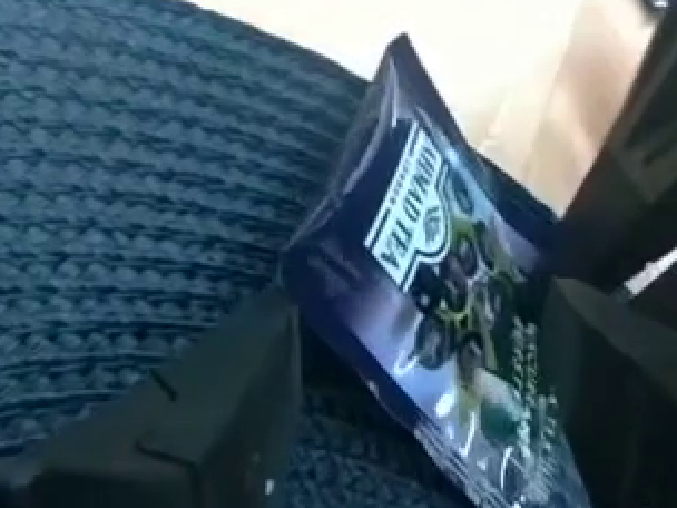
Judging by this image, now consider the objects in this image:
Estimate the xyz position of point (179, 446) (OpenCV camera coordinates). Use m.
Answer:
(-0.014, 0.016, 0.064)

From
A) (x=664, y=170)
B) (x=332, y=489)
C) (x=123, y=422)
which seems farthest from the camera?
(x=664, y=170)

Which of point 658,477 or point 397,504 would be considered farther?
point 397,504

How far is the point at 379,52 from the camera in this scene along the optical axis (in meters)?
0.14

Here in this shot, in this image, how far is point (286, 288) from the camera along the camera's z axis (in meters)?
0.11

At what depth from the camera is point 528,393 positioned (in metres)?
0.14

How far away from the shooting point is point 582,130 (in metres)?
0.17

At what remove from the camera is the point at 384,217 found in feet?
0.41

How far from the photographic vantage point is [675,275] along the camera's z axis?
0.528 ft

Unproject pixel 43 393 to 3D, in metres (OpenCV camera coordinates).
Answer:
(-0.036, 0.017, 0.090)

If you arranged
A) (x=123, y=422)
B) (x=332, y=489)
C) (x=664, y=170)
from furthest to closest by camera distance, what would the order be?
(x=664, y=170)
(x=332, y=489)
(x=123, y=422)

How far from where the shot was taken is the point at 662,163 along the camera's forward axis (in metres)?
0.14

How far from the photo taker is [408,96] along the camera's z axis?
0.440ft

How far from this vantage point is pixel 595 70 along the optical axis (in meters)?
0.19

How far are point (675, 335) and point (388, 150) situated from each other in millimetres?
60

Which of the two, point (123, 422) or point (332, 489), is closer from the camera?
point (123, 422)

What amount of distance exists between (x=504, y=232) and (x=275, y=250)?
0.05 meters

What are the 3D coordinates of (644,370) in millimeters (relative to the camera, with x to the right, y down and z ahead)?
(32, 12, 76)

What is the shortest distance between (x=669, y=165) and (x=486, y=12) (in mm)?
57

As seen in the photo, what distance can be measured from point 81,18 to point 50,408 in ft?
0.18

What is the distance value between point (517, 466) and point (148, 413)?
0.09 m

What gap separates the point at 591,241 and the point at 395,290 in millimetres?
54
